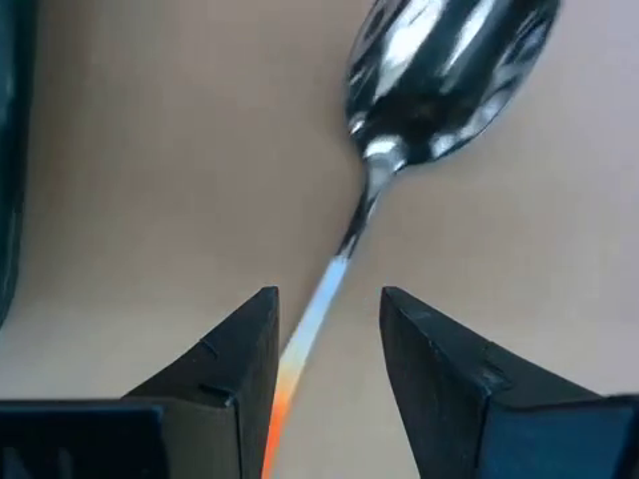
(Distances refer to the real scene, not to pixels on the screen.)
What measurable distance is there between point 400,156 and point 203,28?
0.060m

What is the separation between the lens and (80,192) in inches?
4.71

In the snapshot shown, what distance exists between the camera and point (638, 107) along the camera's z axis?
11.7 cm

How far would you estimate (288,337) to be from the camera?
143 millimetres

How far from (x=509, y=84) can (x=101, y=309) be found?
0.445 ft

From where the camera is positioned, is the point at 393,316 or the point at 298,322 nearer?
the point at 393,316

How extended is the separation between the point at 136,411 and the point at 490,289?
0.124m

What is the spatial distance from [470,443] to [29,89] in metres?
0.126

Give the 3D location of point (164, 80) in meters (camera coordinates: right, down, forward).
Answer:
(-0.040, -0.041, 0.109)

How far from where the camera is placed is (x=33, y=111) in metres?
0.111

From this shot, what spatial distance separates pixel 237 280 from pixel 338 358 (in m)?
0.044

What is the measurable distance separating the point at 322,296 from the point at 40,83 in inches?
3.87

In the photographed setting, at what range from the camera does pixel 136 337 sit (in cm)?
14.1

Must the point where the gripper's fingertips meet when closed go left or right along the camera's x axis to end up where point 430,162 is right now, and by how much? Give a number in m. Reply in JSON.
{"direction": "right", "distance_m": 0.025}

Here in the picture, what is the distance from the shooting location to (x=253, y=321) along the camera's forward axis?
84mm

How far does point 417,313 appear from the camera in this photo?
8.9 centimetres

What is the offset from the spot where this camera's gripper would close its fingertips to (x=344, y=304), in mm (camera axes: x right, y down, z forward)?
(3, 2, 29)

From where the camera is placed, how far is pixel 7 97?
0.317 ft

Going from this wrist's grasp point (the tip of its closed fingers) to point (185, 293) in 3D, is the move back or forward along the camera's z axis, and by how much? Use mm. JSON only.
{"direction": "forward", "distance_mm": 25}

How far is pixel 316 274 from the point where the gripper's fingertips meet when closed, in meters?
0.026

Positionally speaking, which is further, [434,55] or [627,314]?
[627,314]

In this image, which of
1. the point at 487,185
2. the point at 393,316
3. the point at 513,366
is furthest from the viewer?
the point at 487,185

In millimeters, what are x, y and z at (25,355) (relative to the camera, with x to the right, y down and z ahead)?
(-102, 40, 144)

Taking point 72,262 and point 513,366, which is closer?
point 513,366

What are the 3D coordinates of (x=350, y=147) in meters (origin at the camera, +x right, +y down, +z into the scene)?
(0.008, -0.025, 0.118)

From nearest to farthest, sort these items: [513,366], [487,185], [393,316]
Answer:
[513,366] → [393,316] → [487,185]

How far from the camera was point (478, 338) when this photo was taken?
0.077 meters
